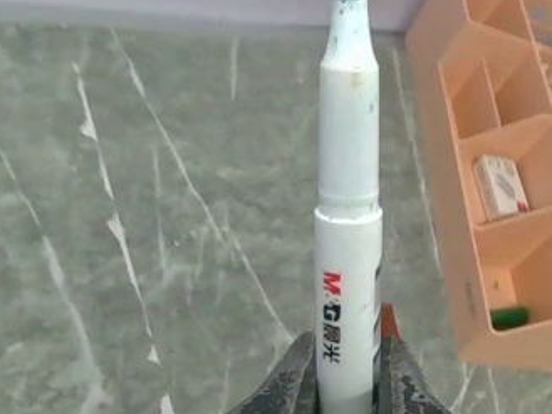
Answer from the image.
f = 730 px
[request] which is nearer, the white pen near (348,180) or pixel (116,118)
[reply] the white pen near (348,180)
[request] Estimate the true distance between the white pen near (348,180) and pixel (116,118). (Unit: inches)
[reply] 16.3 inches
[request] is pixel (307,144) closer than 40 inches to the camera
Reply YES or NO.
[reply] YES
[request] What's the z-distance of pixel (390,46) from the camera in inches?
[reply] 25.5 inches
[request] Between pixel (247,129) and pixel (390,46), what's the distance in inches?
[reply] 7.6 inches
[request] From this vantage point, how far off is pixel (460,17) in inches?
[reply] 22.2 inches
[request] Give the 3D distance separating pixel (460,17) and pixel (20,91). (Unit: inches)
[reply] 12.6 inches
